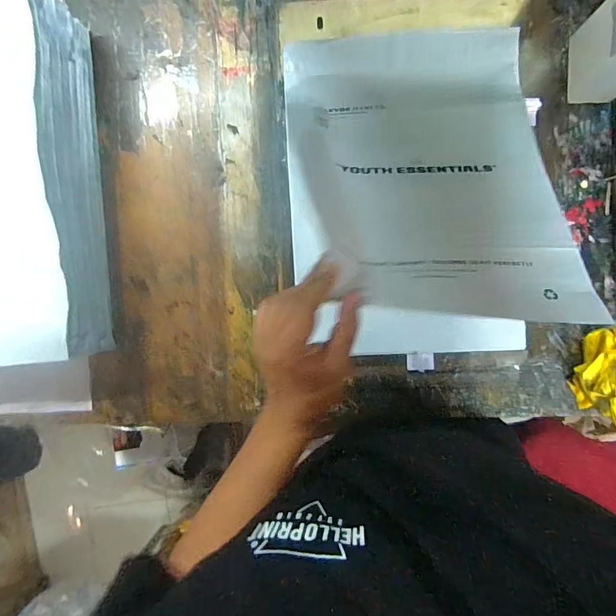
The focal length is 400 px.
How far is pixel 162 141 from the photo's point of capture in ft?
2.050

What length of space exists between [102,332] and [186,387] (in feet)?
0.492

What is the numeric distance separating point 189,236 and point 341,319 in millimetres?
366

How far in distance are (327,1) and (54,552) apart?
196.2 centimetres

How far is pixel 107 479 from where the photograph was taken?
63.73 inches

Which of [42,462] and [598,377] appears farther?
[42,462]

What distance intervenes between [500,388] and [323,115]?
485 mm

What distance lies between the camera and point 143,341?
66.2 cm

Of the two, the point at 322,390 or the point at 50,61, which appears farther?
the point at 50,61

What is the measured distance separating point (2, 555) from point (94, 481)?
441mm

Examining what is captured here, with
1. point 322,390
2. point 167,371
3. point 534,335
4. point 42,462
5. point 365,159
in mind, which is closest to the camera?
point 322,390

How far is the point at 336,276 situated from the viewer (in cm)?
36.6

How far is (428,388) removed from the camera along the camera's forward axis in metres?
0.622

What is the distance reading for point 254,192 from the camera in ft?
2.027

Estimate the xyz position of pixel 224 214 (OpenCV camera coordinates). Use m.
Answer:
(-0.127, -0.144, 0.625)

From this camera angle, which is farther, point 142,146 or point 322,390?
point 142,146

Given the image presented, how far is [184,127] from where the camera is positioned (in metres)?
0.619

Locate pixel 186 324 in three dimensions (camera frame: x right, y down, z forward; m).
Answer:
(-0.190, 0.025, 0.654)

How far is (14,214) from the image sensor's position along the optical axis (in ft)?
2.671

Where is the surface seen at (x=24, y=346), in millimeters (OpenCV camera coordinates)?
(-538, 71, 815)

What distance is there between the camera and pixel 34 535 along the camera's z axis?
1.626 m

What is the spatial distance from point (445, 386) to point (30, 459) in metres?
1.650

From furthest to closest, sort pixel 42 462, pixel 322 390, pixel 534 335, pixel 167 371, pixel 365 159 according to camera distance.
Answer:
pixel 42 462
pixel 167 371
pixel 534 335
pixel 365 159
pixel 322 390
